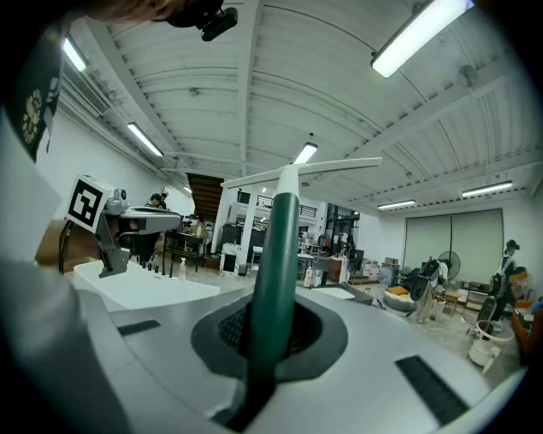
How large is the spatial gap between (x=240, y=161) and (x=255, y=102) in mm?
1447

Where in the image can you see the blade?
[298,173]

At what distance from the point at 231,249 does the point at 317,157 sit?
9.394 feet

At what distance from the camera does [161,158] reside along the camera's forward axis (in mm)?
3067

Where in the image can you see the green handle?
(274, 255)

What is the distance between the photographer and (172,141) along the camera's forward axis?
2.235 metres

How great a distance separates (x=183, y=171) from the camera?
11.193 ft

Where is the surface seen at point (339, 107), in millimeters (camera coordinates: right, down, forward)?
(845, -1376, 1218)

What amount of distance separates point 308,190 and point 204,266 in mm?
3905

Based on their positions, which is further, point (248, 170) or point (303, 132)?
point (248, 170)

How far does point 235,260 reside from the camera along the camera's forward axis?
3.066 metres

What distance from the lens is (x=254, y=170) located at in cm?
354.7

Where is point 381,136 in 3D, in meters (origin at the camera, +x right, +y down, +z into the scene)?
(1.573, -1.170, 1.338)

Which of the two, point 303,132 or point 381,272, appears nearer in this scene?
point 303,132

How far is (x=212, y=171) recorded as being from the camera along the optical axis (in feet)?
12.044

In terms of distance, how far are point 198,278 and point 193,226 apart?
57.51 inches

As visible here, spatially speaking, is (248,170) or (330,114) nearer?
(330,114)

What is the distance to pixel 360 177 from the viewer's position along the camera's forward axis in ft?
8.885

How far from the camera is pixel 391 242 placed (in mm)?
3822
